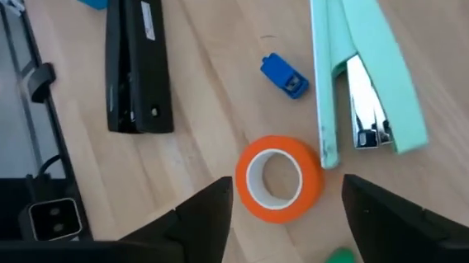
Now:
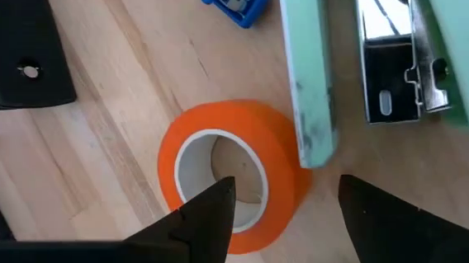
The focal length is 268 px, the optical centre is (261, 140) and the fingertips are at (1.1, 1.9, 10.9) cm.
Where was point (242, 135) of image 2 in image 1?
[291, 152]
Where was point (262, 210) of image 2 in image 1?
[296, 196]
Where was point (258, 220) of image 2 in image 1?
[293, 202]
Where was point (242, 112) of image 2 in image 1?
[291, 140]
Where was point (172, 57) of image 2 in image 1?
[246, 111]
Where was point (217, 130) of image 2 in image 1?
[277, 149]
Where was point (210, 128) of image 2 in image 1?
[273, 147]
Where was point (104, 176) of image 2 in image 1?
[182, 182]
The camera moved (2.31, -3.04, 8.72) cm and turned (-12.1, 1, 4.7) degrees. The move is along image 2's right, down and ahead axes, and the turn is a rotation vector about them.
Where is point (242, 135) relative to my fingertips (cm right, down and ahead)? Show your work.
In image 1: (291, 152)
Lens distortion: small
Without the rotation = (291, 152) rotated by (12.1, -1, -4.7) degrees = (285, 93)
Disparity in x = 285 - 242 = 43 px
Pixels from centre = 285 - 261 = 24 px
Depth = (focal length * move right - pixels from centre * move ahead) / disparity = (268 * 2.31 - 24 * 8.72) / 43 = (619.08 - 209.28) / 43 = 409.8 / 43 = 9.5 cm
Right of the camera = (x - centre x) * depth / focal length = (242 - 261) * 9.5 / 268 = -0.7 cm
Down from the camera = (y - centre y) * depth / focal length = (135 - 140) * 9.5 / 268 = -0.2 cm
Offset = (right, down, depth) - fingertips = (-0.7, -0.2, 9.5) - (1.1, 1.9, 10.9) = (-1.8, -2.1, -1.4) cm
Between the fingers? no
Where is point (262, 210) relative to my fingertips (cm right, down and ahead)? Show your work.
In image 1: (296, 196)
Lens distortion: small
Without the rotation = (296, 196) rotated by (12.1, -1, -4.7) degrees = (293, 136)
Disparity in y = 136 - 210 = -74 px
Pixels from centre = 136 - 140 = -4 px
Depth = (focal length * move down - pixels from centre * move ahead) / disparity = (268 * (-3.04) - (-4) * 8.72) / (-74) = (-814.72 - (-34.88)) / (-74) = -779.84 / (-74) = 10.5 cm
Right of the camera = (x - centre x) * depth / focal length = (262 - 261) * 10.5 / 268 = 0.0 cm
Down from the camera = (y - centre y) * depth / focal length = (210 - 140) * 10.5 / 268 = 2.7 cm
Offset = (right, down, depth) - fingertips = (0.0, 2.7, 10.5) - (1.1, 1.9, 10.9) = (-1.1, 0.8, -0.4) cm
Between the fingers? yes
